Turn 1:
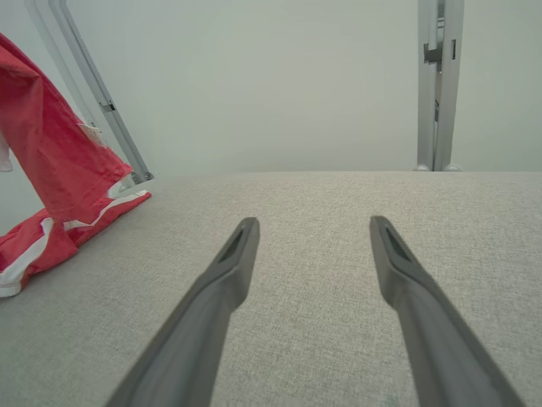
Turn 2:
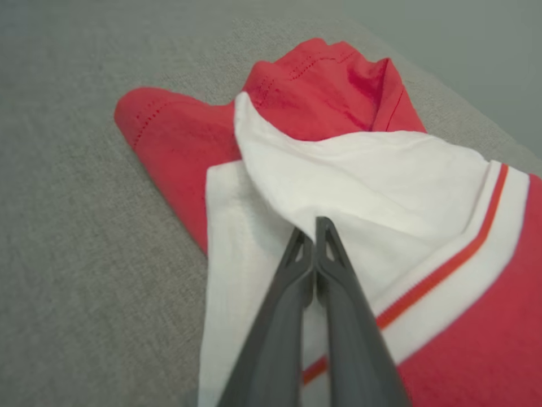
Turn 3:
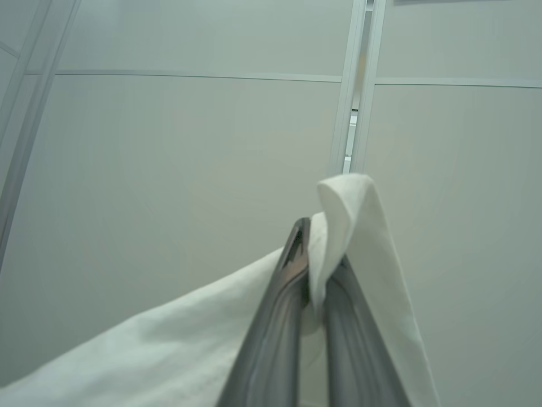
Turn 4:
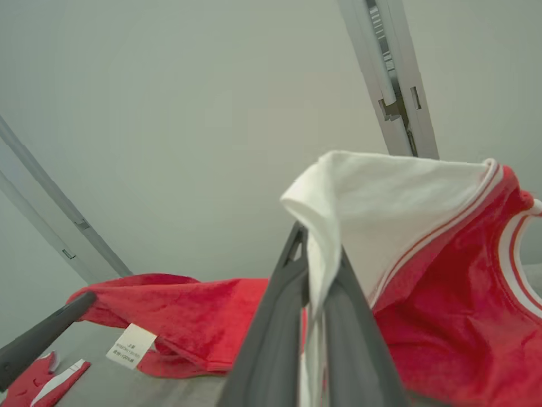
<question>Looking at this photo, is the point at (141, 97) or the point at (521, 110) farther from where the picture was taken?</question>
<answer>the point at (141, 97)</answer>
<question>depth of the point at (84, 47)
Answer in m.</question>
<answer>approximately 0.606 meters</answer>
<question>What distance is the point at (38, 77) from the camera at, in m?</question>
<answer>approximately 0.708 meters</answer>
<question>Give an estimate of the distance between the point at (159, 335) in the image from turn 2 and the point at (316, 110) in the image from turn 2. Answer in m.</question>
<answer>approximately 0.138 meters</answer>
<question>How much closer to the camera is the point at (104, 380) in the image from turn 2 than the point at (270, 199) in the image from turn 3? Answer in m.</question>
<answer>0.611 meters</answer>
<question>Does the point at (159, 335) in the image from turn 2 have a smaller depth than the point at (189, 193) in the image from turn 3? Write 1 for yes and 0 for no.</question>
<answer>1</answer>
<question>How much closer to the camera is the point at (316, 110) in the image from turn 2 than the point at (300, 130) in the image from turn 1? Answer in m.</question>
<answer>0.567 meters</answer>
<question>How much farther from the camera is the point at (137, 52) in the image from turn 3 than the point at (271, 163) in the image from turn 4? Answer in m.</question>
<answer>0.333 meters</answer>
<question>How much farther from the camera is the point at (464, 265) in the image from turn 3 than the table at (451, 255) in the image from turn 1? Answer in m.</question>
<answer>0.337 meters</answer>
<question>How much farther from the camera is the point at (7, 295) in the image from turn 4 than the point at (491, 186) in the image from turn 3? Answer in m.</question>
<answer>0.198 meters</answer>
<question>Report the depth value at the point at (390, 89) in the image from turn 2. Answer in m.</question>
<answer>approximately 0.185 meters</answer>
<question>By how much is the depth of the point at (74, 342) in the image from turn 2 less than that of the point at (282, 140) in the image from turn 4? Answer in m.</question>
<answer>0.420 meters</answer>
